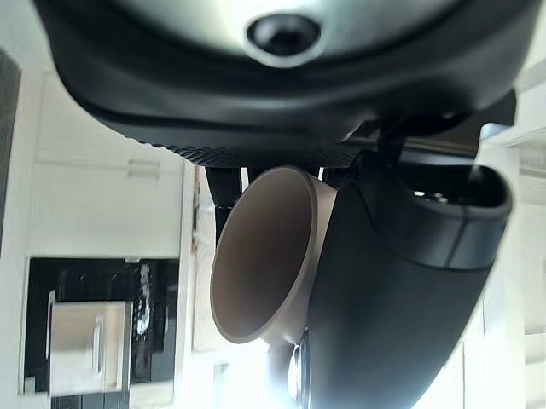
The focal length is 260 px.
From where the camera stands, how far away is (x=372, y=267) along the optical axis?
0.06 metres

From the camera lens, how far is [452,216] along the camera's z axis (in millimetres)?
51

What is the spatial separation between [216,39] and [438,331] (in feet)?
0.27

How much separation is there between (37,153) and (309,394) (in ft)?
5.20

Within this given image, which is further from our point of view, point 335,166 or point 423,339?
point 335,166

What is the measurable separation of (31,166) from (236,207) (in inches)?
59.75

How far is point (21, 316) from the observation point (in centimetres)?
111.0

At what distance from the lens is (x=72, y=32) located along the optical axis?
0.05 metres

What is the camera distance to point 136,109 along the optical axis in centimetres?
5.8

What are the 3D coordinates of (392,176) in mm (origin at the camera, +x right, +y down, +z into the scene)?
(23, -8, 55)

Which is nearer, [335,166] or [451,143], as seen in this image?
[451,143]

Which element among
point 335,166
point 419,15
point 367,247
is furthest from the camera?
point 335,166

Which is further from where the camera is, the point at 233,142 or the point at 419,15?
the point at 233,142

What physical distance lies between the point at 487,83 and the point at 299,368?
9.1 centimetres

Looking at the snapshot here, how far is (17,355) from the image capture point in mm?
1097

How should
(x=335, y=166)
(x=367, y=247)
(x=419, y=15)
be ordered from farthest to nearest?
(x=335, y=166) → (x=367, y=247) → (x=419, y=15)

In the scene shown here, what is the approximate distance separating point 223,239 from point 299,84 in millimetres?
95

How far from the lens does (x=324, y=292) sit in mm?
76

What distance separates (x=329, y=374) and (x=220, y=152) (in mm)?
76

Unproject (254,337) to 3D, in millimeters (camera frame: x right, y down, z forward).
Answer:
(-11, 45, 93)

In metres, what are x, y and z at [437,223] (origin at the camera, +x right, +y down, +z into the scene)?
(0.031, 0.002, 0.052)

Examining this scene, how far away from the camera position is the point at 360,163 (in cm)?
6.4

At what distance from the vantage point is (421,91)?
0.163 ft
